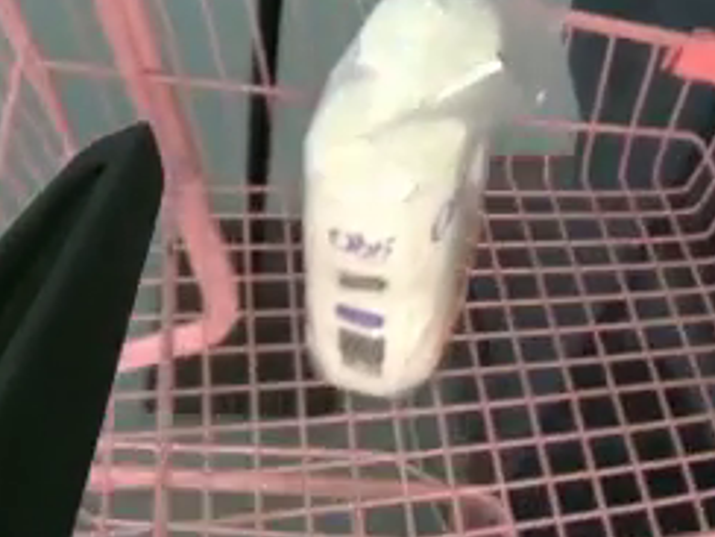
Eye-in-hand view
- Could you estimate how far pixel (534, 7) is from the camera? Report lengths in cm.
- Roughly 48.1 cm
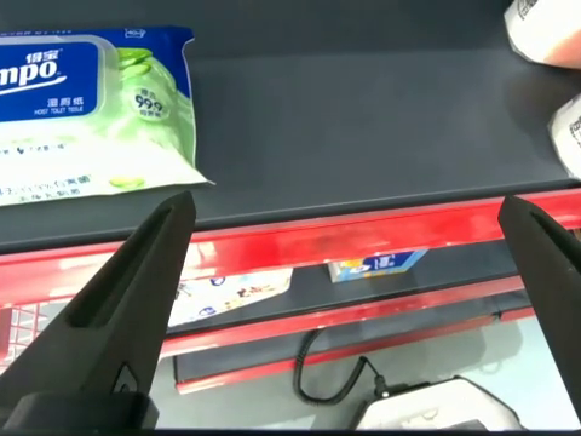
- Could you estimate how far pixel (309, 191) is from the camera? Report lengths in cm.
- Roughly 28.2 cm
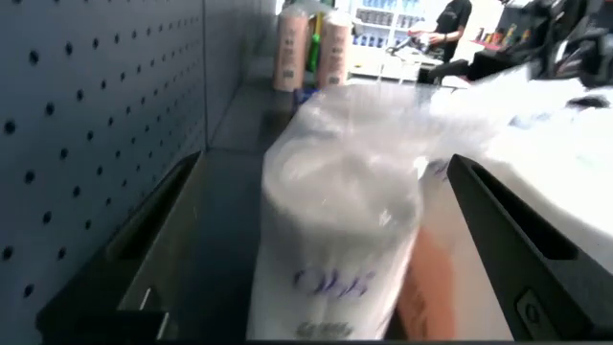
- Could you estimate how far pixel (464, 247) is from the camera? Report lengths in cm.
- Roughly 19.3 cm
